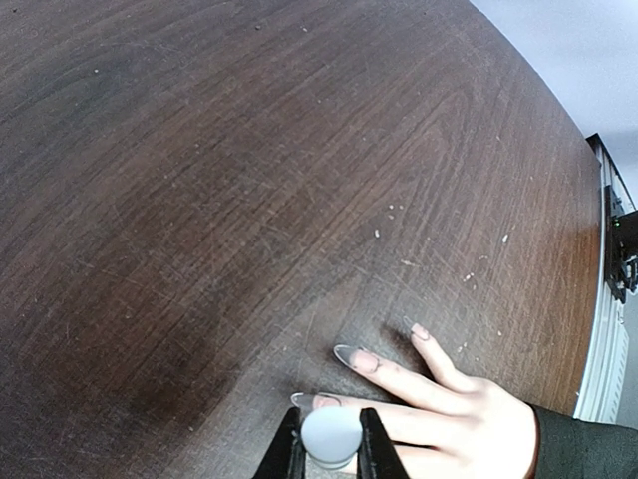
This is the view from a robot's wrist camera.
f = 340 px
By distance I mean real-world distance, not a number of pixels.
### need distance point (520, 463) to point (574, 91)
21.8 inches

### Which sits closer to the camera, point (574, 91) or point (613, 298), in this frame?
point (613, 298)

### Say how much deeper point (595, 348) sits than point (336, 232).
4.0 inches

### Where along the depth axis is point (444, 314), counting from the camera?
7.7 inches

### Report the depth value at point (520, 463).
6.0 inches

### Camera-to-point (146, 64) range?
6.1 inches

